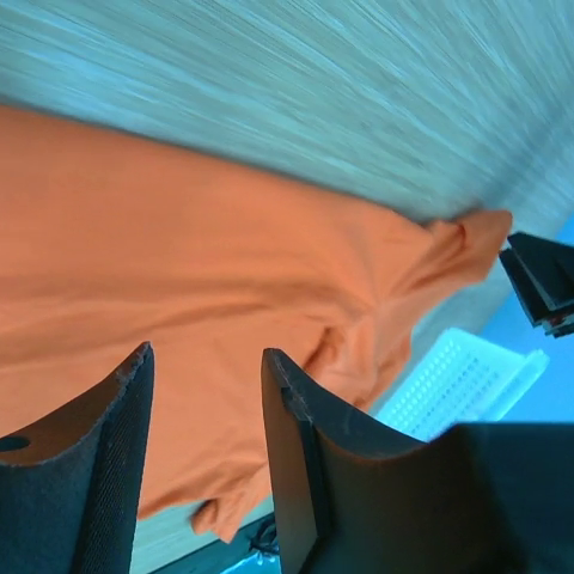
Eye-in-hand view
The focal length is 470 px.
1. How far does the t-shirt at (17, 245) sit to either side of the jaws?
0.082 m to the left
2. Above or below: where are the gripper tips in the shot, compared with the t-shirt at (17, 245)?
below
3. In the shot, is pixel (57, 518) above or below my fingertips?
below
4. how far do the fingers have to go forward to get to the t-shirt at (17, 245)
about 0.059 m
